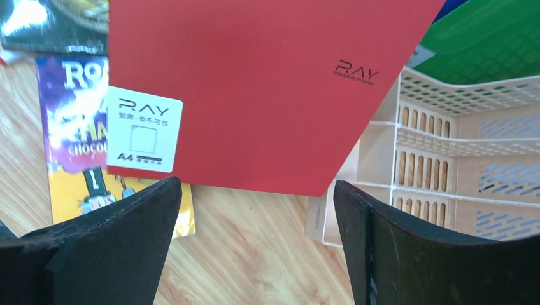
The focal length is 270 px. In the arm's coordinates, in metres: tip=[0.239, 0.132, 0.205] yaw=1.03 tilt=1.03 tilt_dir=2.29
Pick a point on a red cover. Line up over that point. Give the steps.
Red cover: pixel (261, 63)
Going straight down, the gripper lands at: (199, 179)
Error right in the image: about 0.026 m
Error up in the image: about 0.090 m
Image right, in the arm's axes = (cos(yaw), sin(yaw)) = (cos(1.03), sin(1.03)) = (0.515, 0.857)
Image up, in the arm's axes = (-sin(yaw), cos(yaw)) = (-0.857, 0.515)
Move = error right * image right + error up * image up = 0.026 * (0.515, 0.857) + 0.090 * (-0.857, 0.515) = (-0.064, 0.069) m
Target = tip + move = (0.239, 0.132) + (-0.064, 0.069) = (0.175, 0.201) m
Distance to move = sqrt((-0.064)^2 + 0.069^2) = 0.094 m
Lined up before moving (within 0.02 m)? 0.094 >= 0.02, so no
